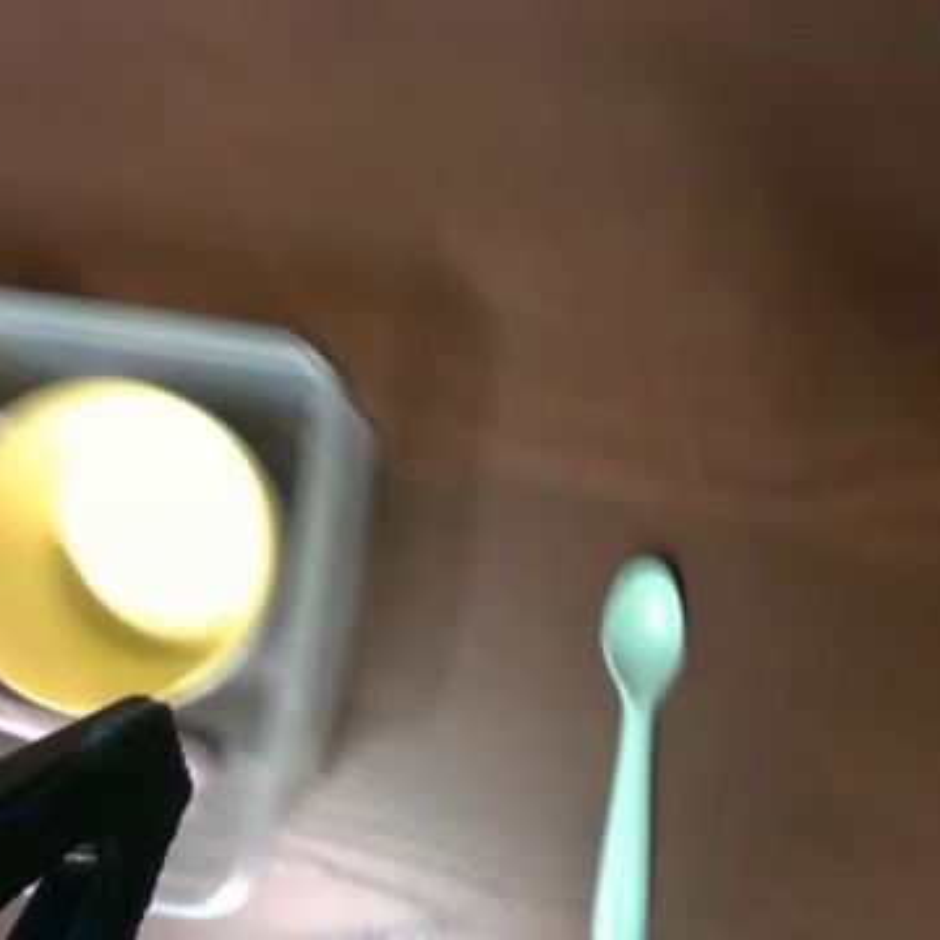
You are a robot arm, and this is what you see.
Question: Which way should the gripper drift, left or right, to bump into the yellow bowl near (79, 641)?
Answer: left

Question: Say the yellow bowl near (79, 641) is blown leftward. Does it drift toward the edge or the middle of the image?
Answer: the edge

